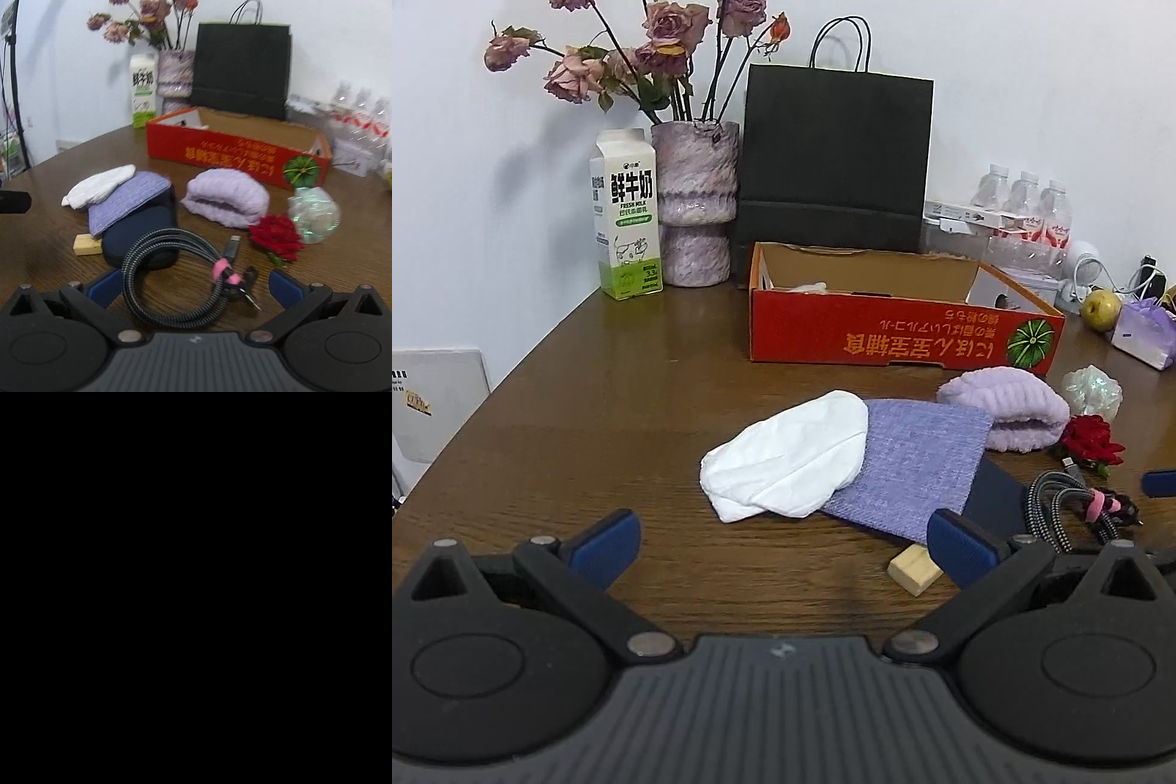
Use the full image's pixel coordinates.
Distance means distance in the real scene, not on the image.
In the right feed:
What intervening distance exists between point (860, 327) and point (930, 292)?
0.273 metres

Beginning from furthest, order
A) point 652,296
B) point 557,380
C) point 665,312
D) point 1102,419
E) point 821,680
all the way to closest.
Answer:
1. point 652,296
2. point 665,312
3. point 557,380
4. point 1102,419
5. point 821,680

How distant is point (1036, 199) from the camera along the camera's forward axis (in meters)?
0.647

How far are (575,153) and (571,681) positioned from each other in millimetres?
793

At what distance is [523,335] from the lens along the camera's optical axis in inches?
30.70

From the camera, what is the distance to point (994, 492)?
24.1cm

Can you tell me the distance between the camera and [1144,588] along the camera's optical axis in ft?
0.209

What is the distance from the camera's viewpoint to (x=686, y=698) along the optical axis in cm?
4.7

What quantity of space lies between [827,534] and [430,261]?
3.111ft

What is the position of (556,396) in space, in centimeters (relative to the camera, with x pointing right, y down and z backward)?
(-19.9, 0.4, -35.9)

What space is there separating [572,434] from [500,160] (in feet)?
2.109

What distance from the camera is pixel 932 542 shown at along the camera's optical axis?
0.130 meters

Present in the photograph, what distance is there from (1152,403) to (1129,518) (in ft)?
0.921

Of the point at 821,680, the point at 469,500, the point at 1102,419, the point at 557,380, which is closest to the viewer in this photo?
the point at 821,680

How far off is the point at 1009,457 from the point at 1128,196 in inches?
29.49

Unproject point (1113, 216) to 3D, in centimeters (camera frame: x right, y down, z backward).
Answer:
(64.4, -34.7, -65.9)

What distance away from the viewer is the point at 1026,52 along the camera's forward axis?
1.716 ft

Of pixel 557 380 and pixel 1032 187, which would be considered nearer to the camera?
pixel 557 380

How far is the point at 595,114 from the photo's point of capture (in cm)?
59.1

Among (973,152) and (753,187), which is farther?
(973,152)

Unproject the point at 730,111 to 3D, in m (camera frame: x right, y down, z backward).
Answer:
(-0.084, -0.441, -0.605)

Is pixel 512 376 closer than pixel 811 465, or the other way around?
pixel 811 465

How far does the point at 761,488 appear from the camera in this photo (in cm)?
25.1
